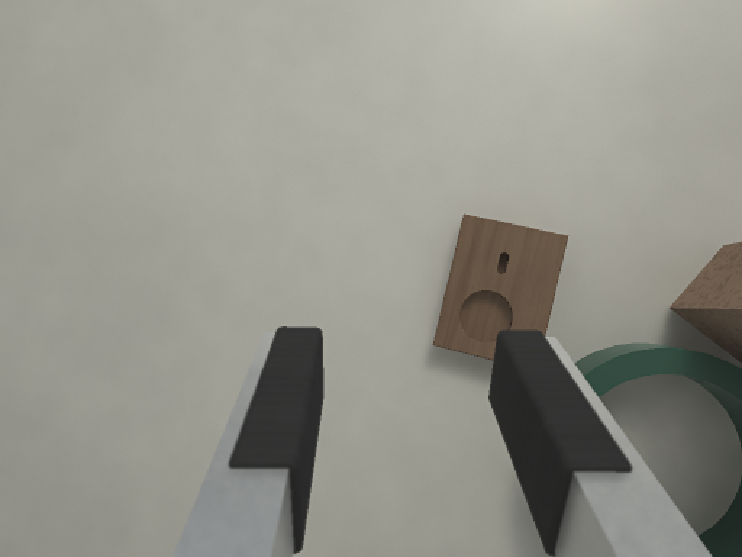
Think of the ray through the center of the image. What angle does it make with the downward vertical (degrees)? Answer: Around 9 deg.
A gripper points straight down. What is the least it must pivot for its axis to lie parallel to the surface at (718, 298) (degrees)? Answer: Around 0 deg.
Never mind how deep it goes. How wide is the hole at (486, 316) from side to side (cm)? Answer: Around 2.3 cm.
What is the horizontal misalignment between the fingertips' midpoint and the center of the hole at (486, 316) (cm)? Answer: Around 2.8 cm.
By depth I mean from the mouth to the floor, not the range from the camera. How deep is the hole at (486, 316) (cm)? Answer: Around 0.5 cm.
